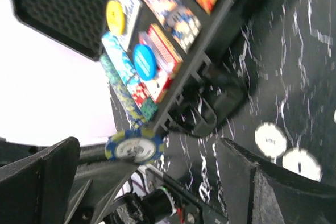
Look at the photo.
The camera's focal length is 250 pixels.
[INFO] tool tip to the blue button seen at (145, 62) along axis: 17.8 centimetres
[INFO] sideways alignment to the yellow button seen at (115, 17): left: 5.6 centimetres
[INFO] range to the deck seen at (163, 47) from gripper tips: 18.7 centimetres
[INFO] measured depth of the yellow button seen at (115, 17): 37.1 centimetres
